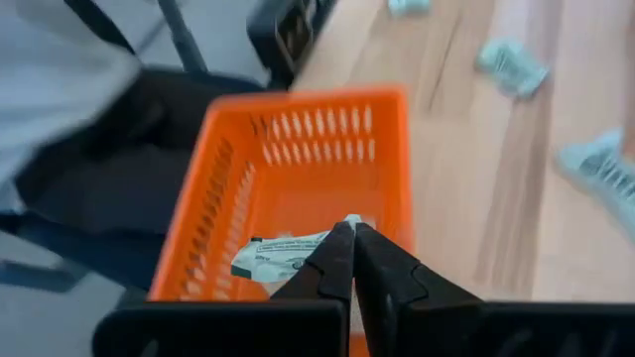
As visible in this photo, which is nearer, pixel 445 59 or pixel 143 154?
pixel 445 59

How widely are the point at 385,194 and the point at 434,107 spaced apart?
7.4 cm

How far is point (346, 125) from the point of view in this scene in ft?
0.605

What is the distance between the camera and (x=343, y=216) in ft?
0.644

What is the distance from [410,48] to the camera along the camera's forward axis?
25.0 cm

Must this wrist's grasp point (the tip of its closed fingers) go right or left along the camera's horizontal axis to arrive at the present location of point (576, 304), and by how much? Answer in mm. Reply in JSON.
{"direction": "right", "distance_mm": 18}

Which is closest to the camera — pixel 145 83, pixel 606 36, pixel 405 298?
pixel 405 298

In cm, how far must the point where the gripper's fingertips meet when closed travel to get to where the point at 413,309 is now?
5.3

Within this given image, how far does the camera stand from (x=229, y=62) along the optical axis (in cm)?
137.9

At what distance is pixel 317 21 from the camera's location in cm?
29.1

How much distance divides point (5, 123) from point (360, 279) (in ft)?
1.841

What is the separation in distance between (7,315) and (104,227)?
906mm

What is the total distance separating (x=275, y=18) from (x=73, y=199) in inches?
18.33

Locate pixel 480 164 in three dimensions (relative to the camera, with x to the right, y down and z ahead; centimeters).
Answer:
(9.6, -1.1, 19.2)

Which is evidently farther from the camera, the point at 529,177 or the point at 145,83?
the point at 145,83

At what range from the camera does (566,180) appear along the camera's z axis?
0.577 ft

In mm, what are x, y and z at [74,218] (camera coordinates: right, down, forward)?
(-384, 57, 499)

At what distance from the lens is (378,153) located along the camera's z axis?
19.9 centimetres

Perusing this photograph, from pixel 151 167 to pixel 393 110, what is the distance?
435 millimetres

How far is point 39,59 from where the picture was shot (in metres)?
0.437

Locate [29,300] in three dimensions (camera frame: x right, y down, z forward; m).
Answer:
(-0.924, 0.377, 1.014)

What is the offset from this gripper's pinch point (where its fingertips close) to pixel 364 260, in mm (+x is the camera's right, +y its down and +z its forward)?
(1, 2, -24)

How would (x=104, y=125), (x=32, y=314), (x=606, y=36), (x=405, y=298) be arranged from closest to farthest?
(x=405, y=298) → (x=606, y=36) → (x=104, y=125) → (x=32, y=314)

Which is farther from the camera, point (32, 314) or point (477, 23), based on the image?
point (32, 314)

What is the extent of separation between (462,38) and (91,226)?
0.553m

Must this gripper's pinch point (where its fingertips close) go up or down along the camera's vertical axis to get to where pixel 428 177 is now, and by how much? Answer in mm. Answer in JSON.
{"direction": "up", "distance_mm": 22}

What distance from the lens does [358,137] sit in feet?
0.626
